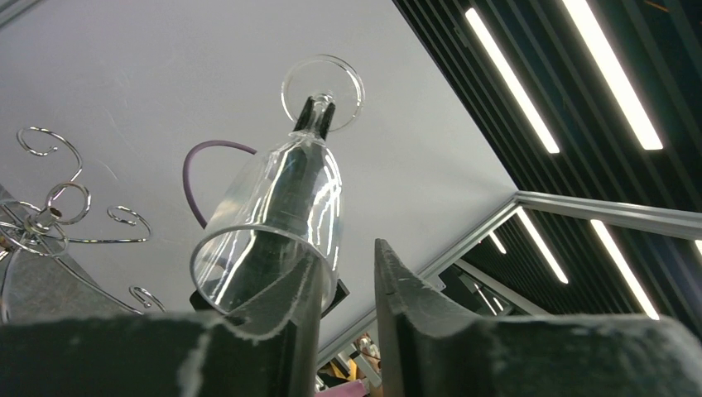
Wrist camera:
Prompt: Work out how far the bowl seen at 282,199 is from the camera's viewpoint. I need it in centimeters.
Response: 15.1

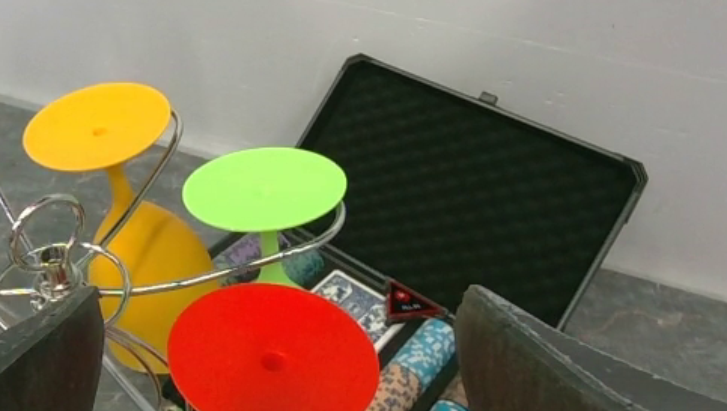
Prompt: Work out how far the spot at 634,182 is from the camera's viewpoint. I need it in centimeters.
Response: 62.7

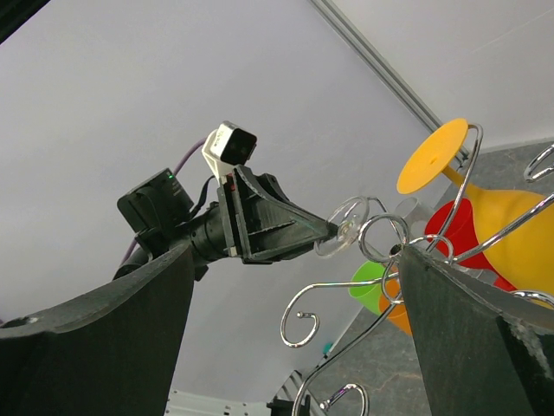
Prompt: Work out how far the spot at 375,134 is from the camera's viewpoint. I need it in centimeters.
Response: 95.2

